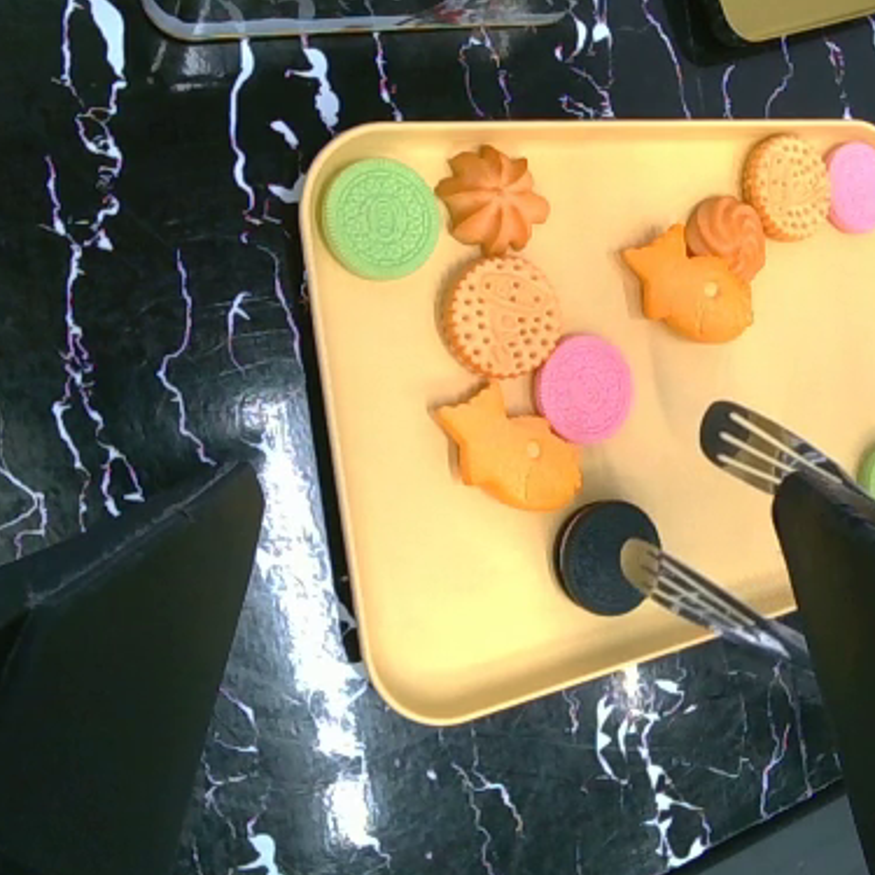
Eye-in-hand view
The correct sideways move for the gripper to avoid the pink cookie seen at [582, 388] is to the left.
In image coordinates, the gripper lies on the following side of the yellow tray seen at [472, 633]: right.
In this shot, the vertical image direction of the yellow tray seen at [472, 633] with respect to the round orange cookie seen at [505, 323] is down.
